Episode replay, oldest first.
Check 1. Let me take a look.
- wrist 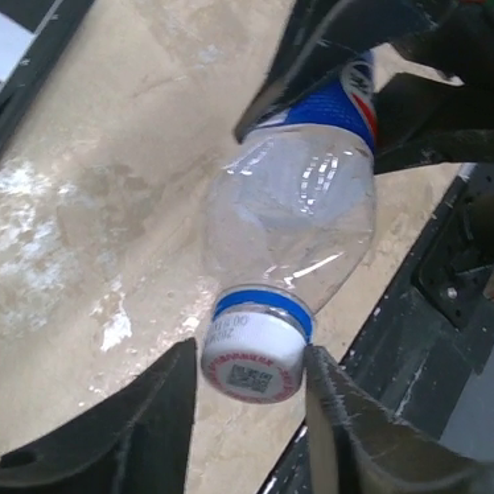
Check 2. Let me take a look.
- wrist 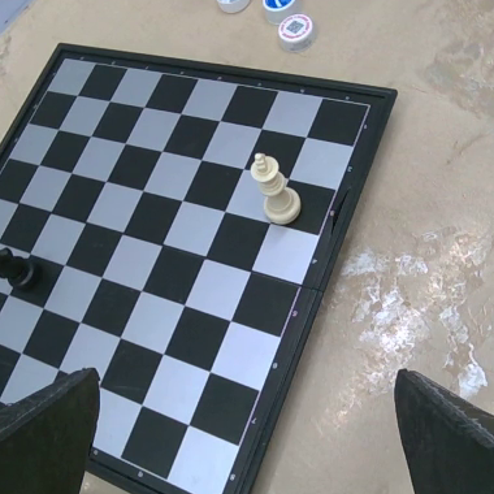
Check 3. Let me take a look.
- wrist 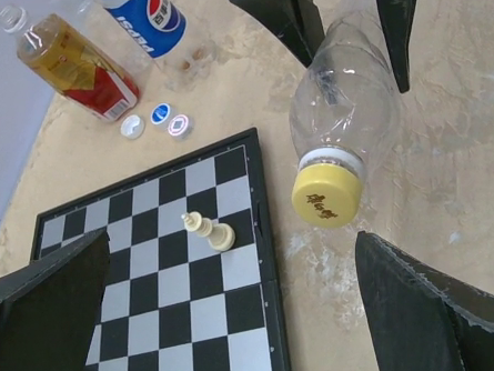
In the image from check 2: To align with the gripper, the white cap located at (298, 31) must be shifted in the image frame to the left.
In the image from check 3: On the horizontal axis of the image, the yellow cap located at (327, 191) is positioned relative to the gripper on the right.
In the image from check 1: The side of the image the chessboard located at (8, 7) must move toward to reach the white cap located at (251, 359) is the right.
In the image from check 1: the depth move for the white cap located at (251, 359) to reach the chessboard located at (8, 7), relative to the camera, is farther
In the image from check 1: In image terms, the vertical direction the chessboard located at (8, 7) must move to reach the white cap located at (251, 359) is down.
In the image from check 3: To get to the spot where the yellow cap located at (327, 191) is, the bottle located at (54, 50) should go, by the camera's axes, 25.7 centimetres to the right, 14.6 centimetres down and 29.7 centimetres back.
